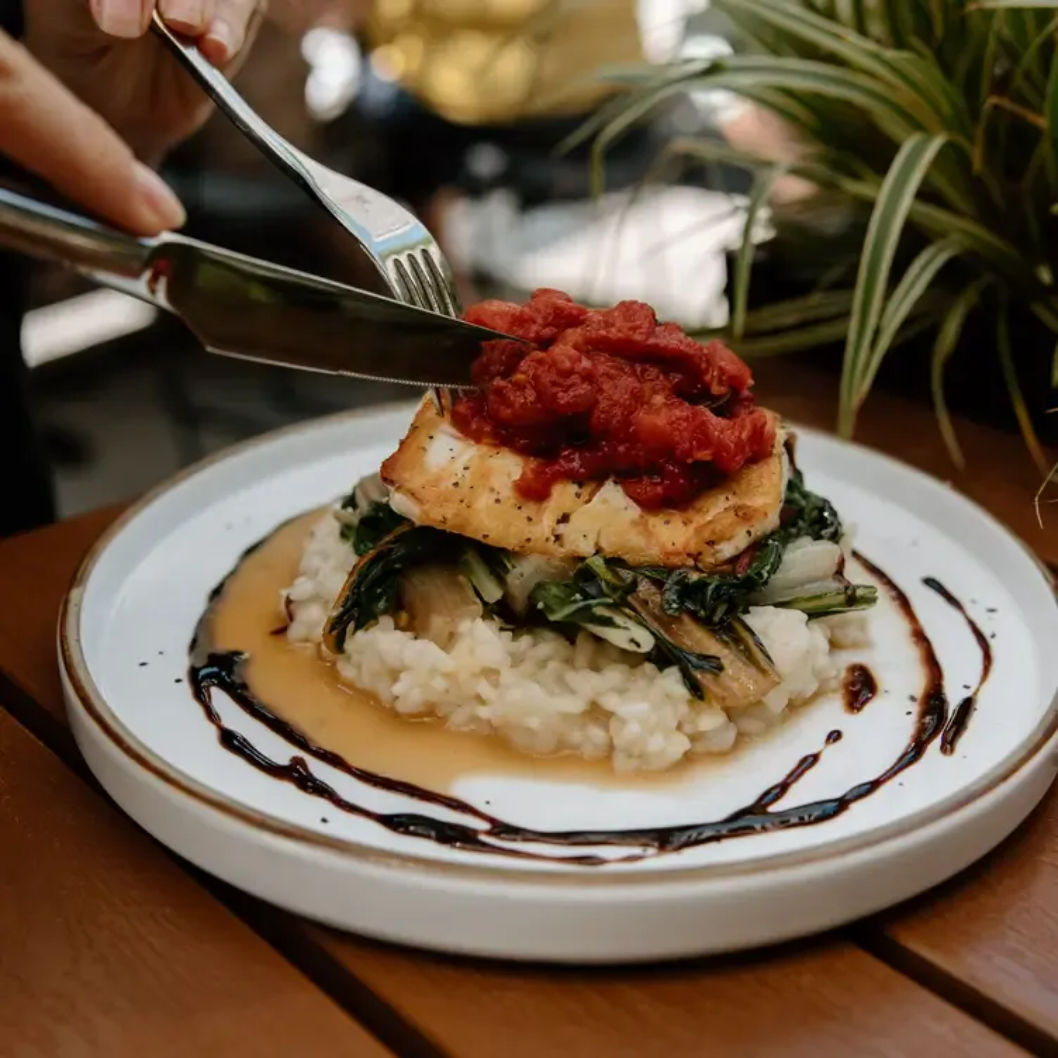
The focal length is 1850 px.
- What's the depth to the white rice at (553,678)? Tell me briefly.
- 49 cm from the camera.
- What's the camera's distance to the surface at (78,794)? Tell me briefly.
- 47 cm, roughly.
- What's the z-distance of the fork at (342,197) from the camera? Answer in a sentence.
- I'd say 54 cm.
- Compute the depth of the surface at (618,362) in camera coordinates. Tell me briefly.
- 52 cm, roughly.
